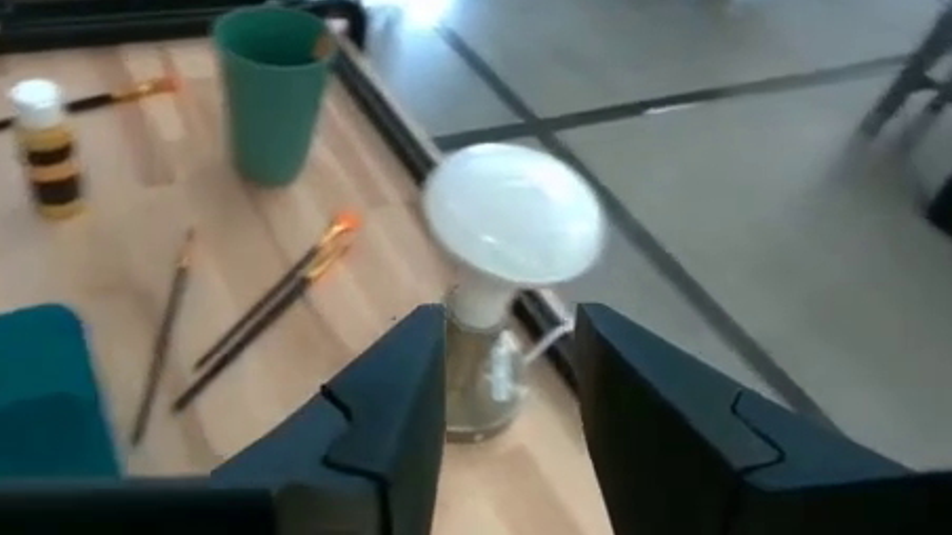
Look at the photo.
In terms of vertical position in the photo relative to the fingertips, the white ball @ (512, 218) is further up.
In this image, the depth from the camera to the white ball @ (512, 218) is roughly 33.7 centimeters.
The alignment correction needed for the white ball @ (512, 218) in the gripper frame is 1.5 centimeters to the right and 6.1 centimeters down.
